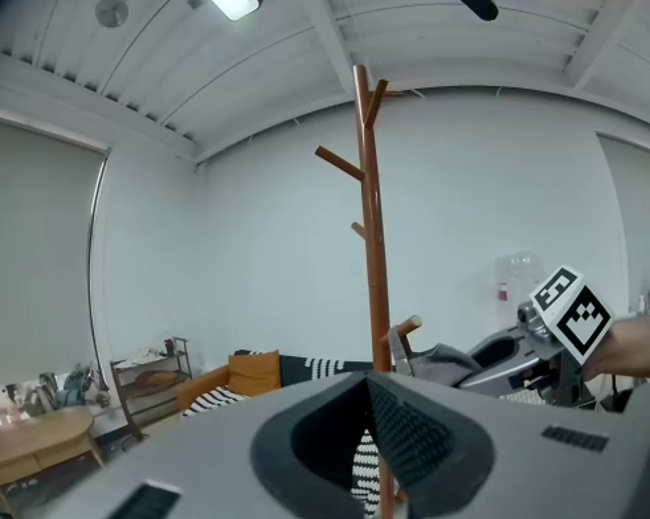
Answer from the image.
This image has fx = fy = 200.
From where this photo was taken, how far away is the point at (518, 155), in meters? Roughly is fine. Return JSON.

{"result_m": 1.00}

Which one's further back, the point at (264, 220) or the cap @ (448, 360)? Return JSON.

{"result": "point at (264, 220)"}

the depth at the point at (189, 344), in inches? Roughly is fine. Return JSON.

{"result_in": 73}

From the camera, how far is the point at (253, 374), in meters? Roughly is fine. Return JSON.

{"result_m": 1.46}

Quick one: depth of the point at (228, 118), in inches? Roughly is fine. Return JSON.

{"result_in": 72}

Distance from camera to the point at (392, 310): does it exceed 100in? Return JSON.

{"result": false}

